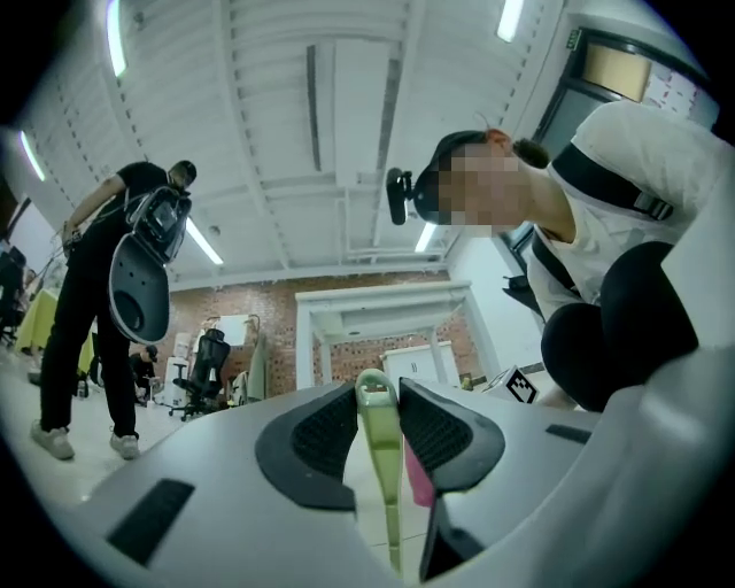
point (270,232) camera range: 2.48 metres
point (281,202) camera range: 2.29 metres
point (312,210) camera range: 2.52 metres
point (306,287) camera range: 3.14 metres
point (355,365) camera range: 2.55 metres
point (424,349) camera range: 2.32 metres
